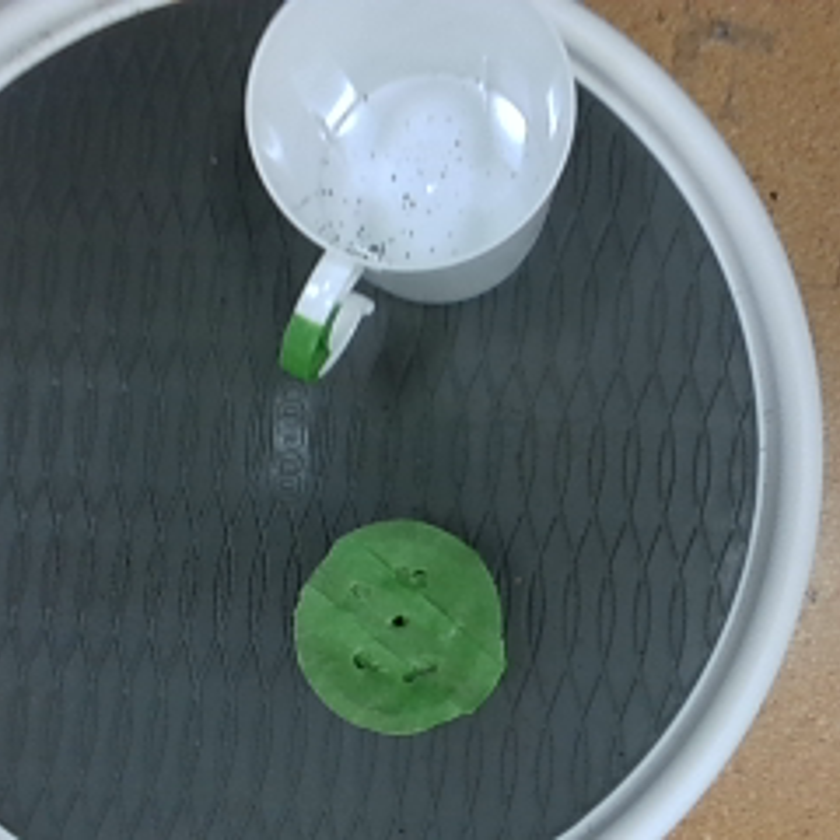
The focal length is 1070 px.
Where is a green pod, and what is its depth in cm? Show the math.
Pixel: (404, 631)
Opposite edges: (400, 519), (400, 733)
Size in the image = 733 - 519 = 214 px
Real size: about 5.2 cm
Depth = focal length * real size / size in the image = 1070 * 5.2 / 214 = 26.0 cm
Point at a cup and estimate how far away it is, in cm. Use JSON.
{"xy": [418, 141], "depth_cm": 30.4}
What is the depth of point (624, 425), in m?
0.31
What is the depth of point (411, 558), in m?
0.27
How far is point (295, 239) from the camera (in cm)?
31.8
